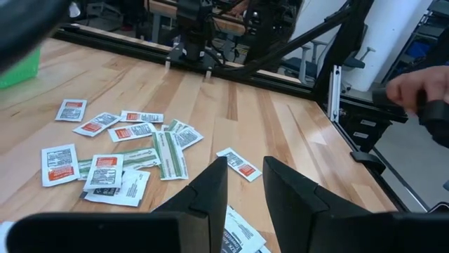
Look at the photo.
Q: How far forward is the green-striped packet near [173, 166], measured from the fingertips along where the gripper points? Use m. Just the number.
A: 0.155
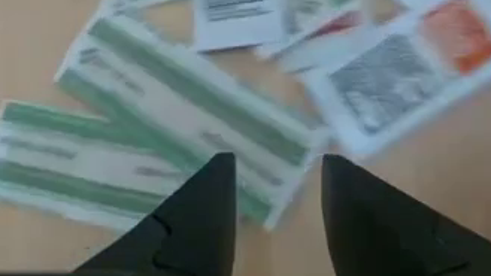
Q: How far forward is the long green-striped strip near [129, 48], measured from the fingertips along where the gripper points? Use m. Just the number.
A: 0.063
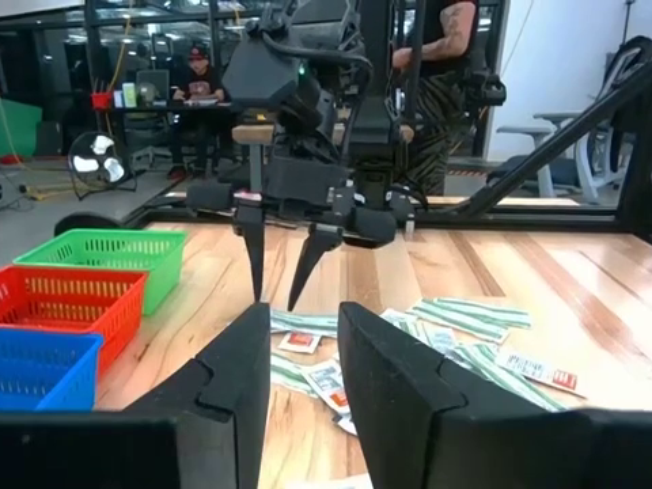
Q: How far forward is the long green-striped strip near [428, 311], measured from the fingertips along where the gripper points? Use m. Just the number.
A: 0.295
